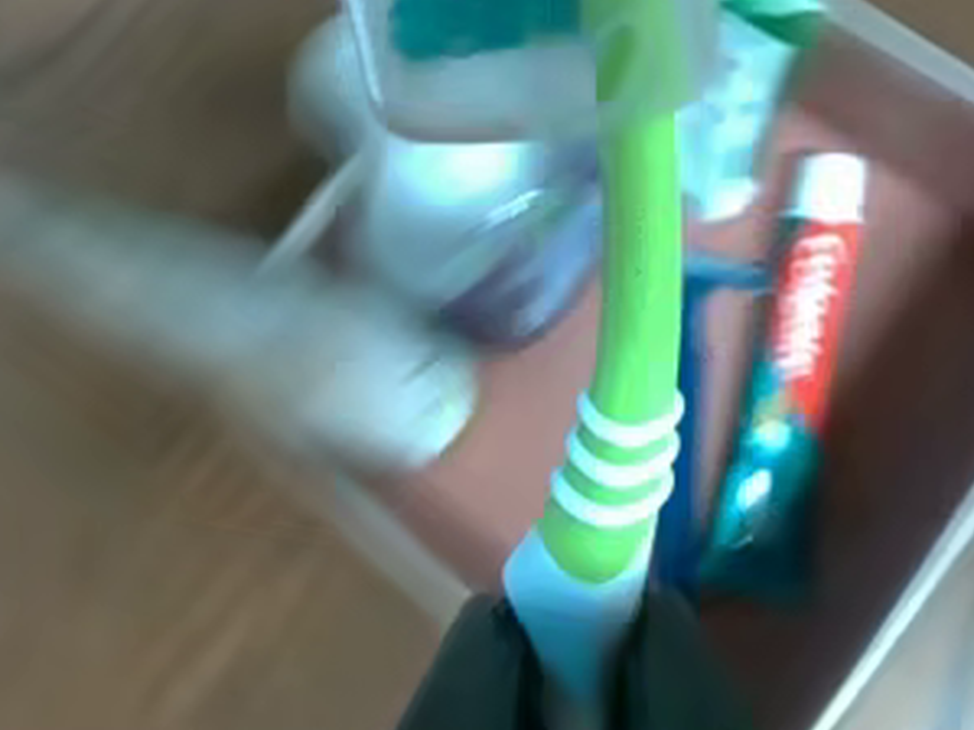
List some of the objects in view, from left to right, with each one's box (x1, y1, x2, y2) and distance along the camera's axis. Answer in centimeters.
blue plastic object: [652, 251, 772, 596]; 34.7 cm
toothpaste tube: [700, 153, 867, 600]; 33.7 cm

